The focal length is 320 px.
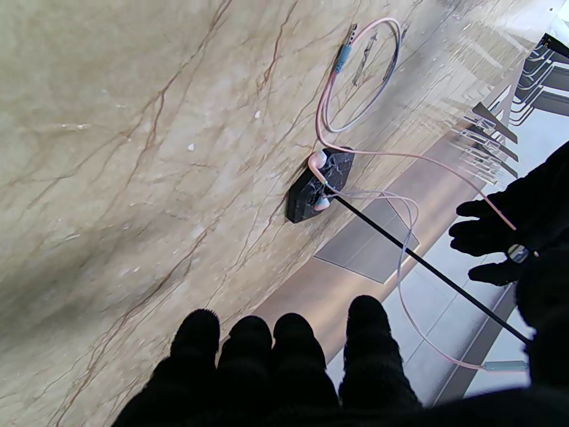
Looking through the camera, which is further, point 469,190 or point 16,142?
point 469,190

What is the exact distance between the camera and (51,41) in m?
0.108

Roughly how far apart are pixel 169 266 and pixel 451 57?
42.0cm

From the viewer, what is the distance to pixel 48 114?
0.121 m

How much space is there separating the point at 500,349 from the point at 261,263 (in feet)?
1.511

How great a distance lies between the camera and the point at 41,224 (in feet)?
0.481

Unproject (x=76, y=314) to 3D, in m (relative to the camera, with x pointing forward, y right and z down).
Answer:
(0.202, -0.131, 0.063)

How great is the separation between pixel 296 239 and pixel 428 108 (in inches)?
11.15

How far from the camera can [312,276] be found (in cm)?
57.6

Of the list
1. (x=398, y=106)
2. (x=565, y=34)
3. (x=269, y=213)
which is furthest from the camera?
(x=565, y=34)

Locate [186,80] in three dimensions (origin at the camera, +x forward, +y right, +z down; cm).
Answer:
(15.5, -4.7, -6.3)

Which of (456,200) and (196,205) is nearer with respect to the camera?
(196,205)

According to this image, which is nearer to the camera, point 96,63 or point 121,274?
point 96,63

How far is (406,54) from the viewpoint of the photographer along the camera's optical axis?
1.025ft

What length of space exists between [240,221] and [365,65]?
168mm

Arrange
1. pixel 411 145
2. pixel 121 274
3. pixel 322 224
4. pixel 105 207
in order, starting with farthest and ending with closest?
pixel 411 145 > pixel 322 224 > pixel 121 274 > pixel 105 207

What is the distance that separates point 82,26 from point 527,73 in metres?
1.275

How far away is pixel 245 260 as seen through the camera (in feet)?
1.119

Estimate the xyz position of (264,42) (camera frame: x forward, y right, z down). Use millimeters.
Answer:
(174, -11, -92)

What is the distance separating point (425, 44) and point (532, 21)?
0.512m

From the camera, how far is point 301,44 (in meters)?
0.197

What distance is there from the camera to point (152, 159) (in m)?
0.169

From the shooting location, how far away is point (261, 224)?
0.315 metres
